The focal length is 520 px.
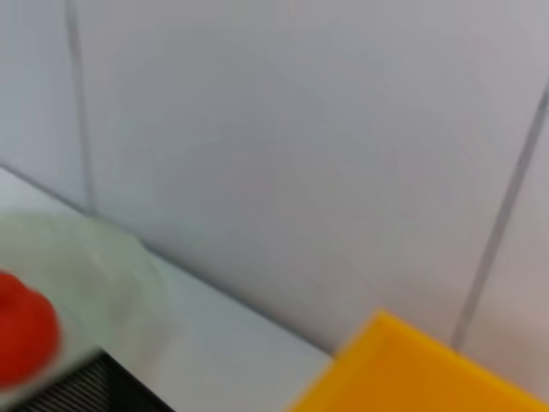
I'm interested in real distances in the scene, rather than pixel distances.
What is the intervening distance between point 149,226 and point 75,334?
138 mm

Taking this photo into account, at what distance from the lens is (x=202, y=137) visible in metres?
0.444

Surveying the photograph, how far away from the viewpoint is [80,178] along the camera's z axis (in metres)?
0.578

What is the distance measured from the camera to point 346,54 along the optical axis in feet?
1.108

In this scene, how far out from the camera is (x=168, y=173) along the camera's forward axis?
0.489m

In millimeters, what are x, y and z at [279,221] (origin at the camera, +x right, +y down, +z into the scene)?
(-1, 12, 431)

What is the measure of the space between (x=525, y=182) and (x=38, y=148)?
1.702 feet

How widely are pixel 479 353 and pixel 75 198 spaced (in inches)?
17.94

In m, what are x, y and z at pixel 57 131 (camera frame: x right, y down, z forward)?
(-0.240, -0.082, 0.566)

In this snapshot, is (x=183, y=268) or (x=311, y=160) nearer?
(x=311, y=160)

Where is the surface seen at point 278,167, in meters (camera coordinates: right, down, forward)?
(-0.002, -0.031, 0.408)

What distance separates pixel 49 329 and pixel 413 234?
276mm

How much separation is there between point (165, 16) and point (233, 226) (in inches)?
7.17

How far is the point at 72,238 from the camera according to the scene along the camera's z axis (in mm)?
489

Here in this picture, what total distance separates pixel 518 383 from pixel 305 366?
6.56 inches

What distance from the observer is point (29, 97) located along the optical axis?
570 millimetres

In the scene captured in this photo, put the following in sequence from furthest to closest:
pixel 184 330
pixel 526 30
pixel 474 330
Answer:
pixel 184 330 → pixel 474 330 → pixel 526 30

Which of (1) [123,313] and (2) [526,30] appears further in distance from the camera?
(1) [123,313]

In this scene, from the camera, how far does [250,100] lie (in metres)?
0.398

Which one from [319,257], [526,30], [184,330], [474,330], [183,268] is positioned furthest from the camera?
[183,268]

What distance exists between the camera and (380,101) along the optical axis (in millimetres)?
337

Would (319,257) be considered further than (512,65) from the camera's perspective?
Yes

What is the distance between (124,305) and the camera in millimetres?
448
